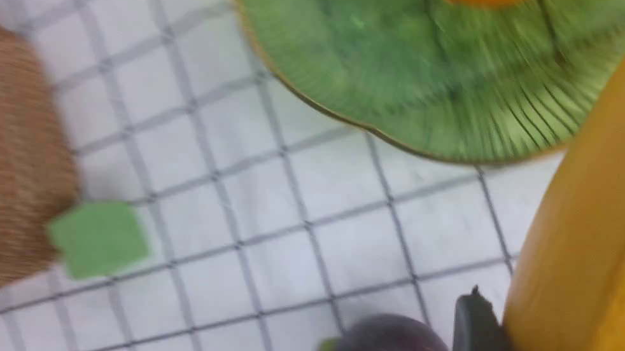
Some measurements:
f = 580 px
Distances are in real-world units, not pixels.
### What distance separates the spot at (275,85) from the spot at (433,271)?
12.8cm

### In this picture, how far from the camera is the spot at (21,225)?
33.9cm

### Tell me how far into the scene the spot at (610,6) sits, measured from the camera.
24.0cm

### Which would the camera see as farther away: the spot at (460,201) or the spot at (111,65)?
The spot at (111,65)

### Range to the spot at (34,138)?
35.2cm

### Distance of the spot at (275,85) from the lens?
31.1cm

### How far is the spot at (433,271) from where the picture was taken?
28.5cm

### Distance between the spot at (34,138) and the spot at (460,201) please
25.0cm

